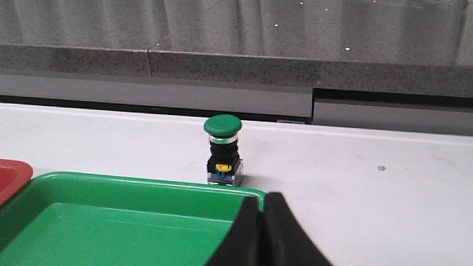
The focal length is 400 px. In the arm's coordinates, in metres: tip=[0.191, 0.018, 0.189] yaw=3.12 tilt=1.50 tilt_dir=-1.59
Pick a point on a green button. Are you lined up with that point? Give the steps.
Green button: at (223, 147)
Spot straight below the gripper: below the image
Offset right in the image ≈ -0.042 m
Offset up in the image ≈ 0.256 m
Image right, in the arm's axes = (cos(yaw), sin(yaw)) = (cos(3.12), sin(3.12)) = (-1.000, 0.022)
Image up, in the arm's axes = (-sin(yaw), cos(yaw)) = (-0.022, -1.000)
Move = offset right * image right + offset up * image up = -0.042 * (-1.000, 0.022) + 0.256 * (-0.022, -1.000) = (0.036, -0.257) m
Goal = tip + move = (0.191, 0.018) + (0.036, -0.257) = (0.227, -0.239) m
Length of the move = sqrt(0.036^2 + (-0.257)^2) = 0.260 m
Lined up (within 0.02 m)? 0.260 >= 0.02, so no
